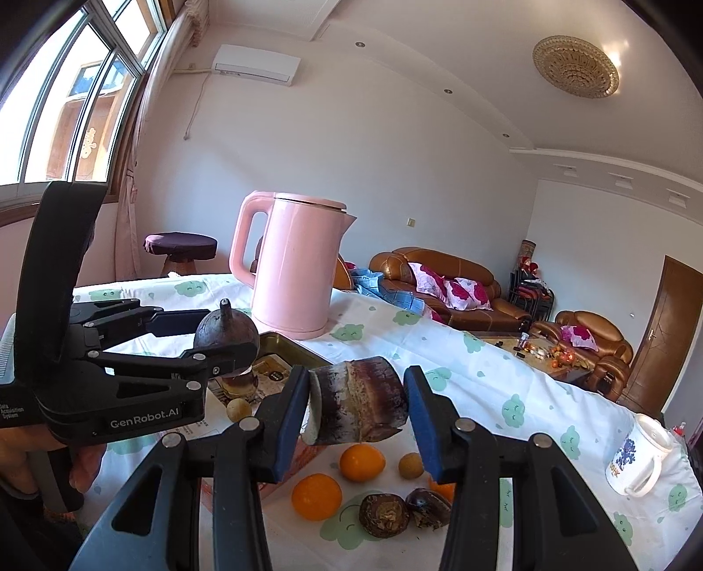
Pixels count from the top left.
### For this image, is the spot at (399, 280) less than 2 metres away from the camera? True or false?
false

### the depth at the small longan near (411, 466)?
0.2 metres or so.

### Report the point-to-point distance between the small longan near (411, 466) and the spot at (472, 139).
About 3.8 metres apart.

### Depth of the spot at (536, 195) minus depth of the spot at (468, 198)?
Roughly 0.5 metres.

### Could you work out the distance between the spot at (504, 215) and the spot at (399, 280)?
It's about 2.4 metres.

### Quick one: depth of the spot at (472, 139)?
About 2.8 metres.

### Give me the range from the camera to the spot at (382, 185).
It's about 2.6 metres away.

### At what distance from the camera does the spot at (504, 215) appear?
The depth is 3.5 metres.

